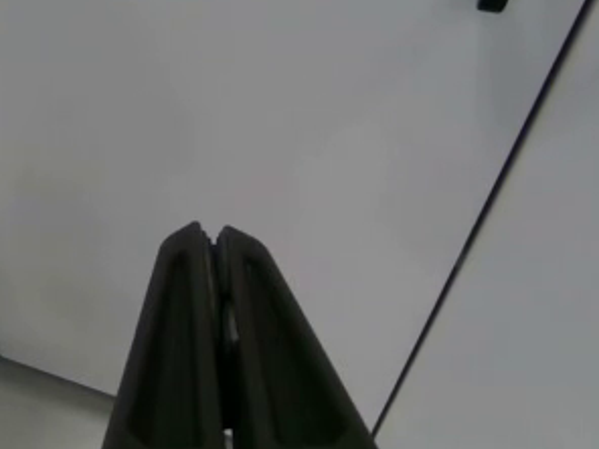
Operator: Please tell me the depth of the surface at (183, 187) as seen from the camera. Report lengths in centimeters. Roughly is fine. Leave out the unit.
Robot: 46
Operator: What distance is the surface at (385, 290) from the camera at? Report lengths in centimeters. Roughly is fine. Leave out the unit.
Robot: 48
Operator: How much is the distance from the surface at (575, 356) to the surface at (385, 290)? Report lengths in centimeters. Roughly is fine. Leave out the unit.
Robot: 14
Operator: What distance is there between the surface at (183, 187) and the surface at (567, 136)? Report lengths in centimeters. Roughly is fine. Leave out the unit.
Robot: 23
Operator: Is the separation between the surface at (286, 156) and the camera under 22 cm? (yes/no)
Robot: No.
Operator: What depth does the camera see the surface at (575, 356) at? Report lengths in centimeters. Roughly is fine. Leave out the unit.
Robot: 49
